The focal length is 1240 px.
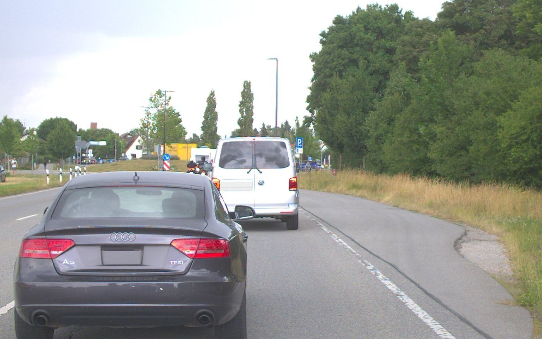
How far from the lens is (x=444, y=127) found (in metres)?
56.2

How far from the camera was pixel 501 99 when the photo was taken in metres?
49.2

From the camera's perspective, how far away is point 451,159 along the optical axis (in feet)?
187

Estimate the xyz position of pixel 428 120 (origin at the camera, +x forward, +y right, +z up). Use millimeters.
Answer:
(60182, 7675, 2391)

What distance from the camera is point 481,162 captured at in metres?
53.9

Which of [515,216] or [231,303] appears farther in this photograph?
[515,216]

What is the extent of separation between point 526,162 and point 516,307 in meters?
34.3

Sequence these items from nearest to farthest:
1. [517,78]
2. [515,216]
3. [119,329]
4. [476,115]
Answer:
[119,329] → [515,216] → [517,78] → [476,115]

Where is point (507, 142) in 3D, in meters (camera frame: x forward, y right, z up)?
(48.19, 9.21, 1.04)

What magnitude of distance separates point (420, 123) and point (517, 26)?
20.4 meters

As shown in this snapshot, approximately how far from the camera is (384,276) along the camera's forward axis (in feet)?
51.7

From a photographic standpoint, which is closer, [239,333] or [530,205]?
[239,333]

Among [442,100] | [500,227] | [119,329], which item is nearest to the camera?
[119,329]

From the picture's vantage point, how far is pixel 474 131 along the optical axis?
5546 centimetres

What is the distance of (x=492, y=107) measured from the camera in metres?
53.0

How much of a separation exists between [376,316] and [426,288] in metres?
2.83

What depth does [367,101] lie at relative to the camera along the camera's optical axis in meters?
79.7

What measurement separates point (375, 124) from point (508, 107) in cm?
2327

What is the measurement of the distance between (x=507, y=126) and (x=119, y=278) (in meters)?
41.6

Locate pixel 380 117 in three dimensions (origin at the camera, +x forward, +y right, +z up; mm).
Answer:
(73424, 6478, 3083)

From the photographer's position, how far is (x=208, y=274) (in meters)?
8.91

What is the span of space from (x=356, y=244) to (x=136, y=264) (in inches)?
504

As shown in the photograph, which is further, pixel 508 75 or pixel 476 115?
pixel 476 115
